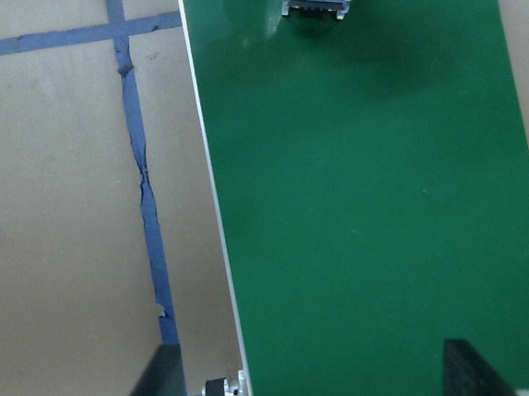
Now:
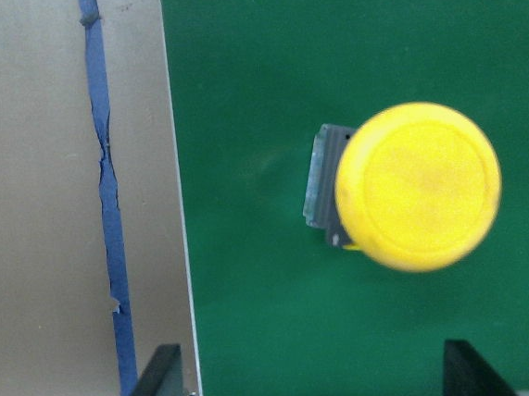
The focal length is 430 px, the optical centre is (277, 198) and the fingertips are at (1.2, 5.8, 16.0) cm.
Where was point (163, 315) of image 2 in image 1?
[203, 316]
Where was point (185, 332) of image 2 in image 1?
[224, 330]
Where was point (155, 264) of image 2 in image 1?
[193, 270]
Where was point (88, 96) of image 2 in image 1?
[127, 132]
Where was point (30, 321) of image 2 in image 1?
[86, 332]
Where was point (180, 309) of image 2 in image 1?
[219, 310]
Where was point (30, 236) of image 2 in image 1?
[83, 255]
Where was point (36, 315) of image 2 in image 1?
[92, 326]
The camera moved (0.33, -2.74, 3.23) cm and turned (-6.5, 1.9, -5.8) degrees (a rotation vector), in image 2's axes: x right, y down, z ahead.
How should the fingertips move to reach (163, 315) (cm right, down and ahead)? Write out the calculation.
Match in image 1: (203, 316)
Lens distortion: small
Without the rotation = (203, 316) rotated by (6.5, -1.9, 5.8) degrees = (181, 257)
Parallax in y = 257 - 315 = -58 px
Pixels from centre = 257 - 198 = 59 px
Depth = (focal length × move down - pixels from centre × move ahead) / parallax = (430 × (-2.74) - 59 × 3.23) / (-58) = (-1178.2 - 190.57) / (-58) = -1368.77 / (-58) = 23.6 cm
Right of the camera = (x - centre x) × depth / focal length = (163 - 277) × 23.6 / 430 = -6.3 cm
Down from the camera = (y - centre y) × depth / focal length = (315 - 198) × 23.6 / 430 = 6.4 cm
From the fingertips = (right, down, depth) - fingertips = (-6.3, 6.4, 23.6) - (1.2, 5.8, 16.0) = (-7.5, 0.6, 7.6) cm
Between the fingers? no
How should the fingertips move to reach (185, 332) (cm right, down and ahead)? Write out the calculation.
Match in image 1: (224, 330)
Lens distortion: small
Without the rotation = (224, 330) rotated by (6.5, -1.9, 5.8) degrees = (201, 272)
Parallax in y = 272 - 332 = -60 px
Pixels from centre = 272 - 198 = 74 px
Depth = (focal length × move down - pixels from centre × move ahead) / parallax = (430 × (-2.74) - 74 × 3.23) / (-60) = (-1178.2 - 239.02) / (-60) = -1417.22 / (-60) = 23.6 cm
Right of the camera = (x - centre x) × depth / focal length = (185 - 277) × 23.6 / 430 = -5.0 cm
Down from the camera = (y - centre y) × depth / focal length = (332 - 198) × 23.6 / 430 = 7.4 cm
From the fingertips = (right, down, depth) - fingertips = (-5.0, 7.4, 23.6) - (1.2, 5.8, 16.0) = (-6.2, 1.6, 7.6) cm
Between the fingers? no
